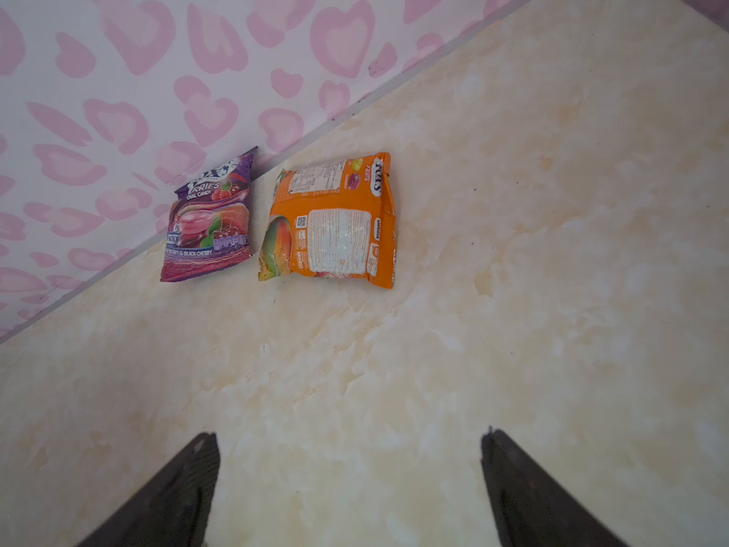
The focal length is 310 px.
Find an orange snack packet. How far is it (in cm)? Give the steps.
Position in the image: (330, 236)
Endpoints: (270, 215), (395, 221)
Apparent size = √((395 - 270)² + (221 - 215)²) = 125 px
Real size ≈ 12.9 cm
Distance = focal length · real size / apparent size = 310 · 12.9 / 125 = 32.0 cm
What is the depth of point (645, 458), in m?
0.187
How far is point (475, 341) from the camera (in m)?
0.245
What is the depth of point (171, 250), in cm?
37.6
